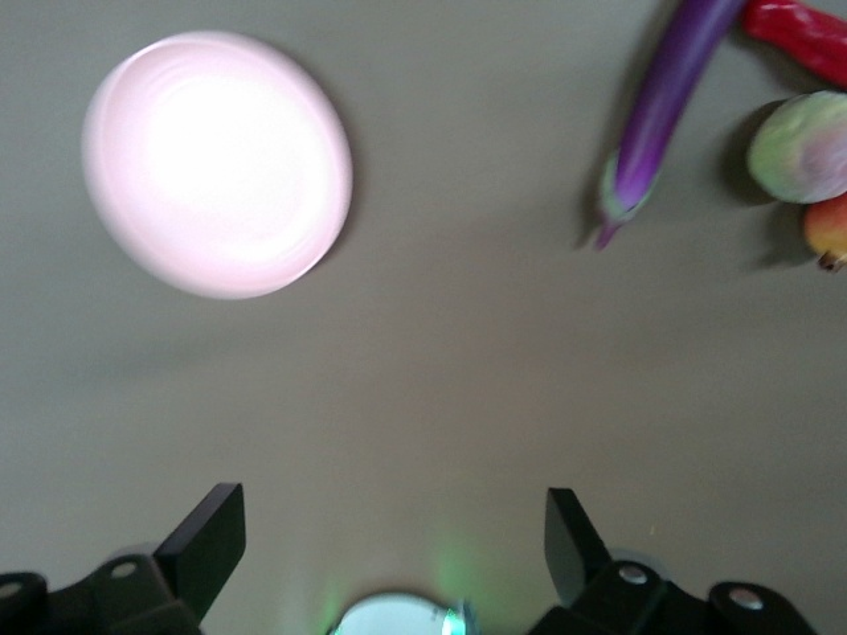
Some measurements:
**Is the red chili pepper to the left or right of the pink plate located at column 216, row 151 in the image?**
right

**With the red chili pepper as the fixed target, is the pink plate located at column 216, row 151 moved down or up in the image?**
up

